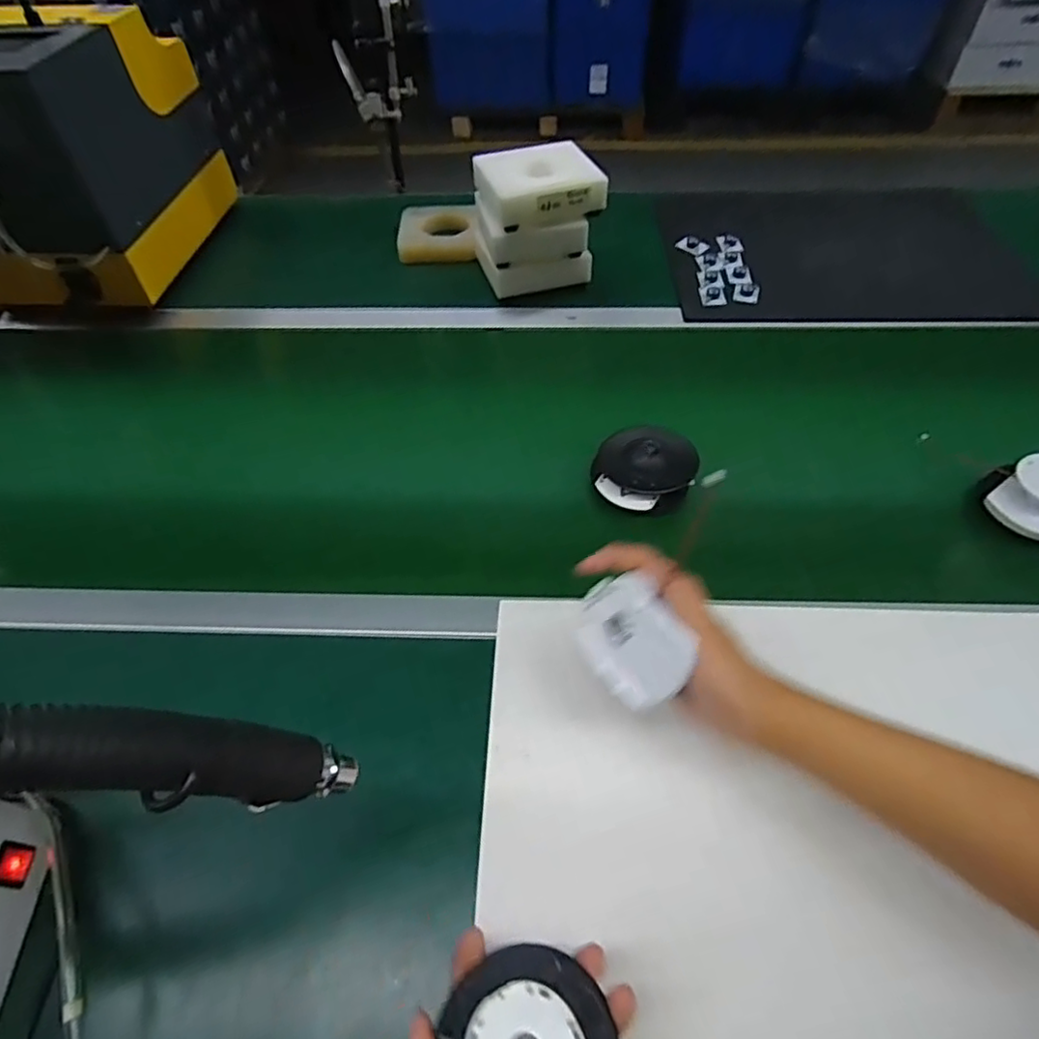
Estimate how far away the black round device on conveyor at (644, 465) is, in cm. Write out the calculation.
Edges: (589, 470), (699, 470)
True size ≈ 10.7 cm
Size in pixels = 699 - 589 = 110 px
Focal length ≈ 620 px
Distance = focal length · true size / size in pixels = 620 · 10.7 / 110 = 60.3 cm
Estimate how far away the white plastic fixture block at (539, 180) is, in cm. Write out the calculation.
Edges: (476, 196), (606, 175)
True size ≈ 16.6 cm
Size in pixels = √((606 - 476)² + (196 - 175)²) = 132 px
Distance = focal length · true size / size in pixels = 620 · 16.6 / 132 = 78.0 cm
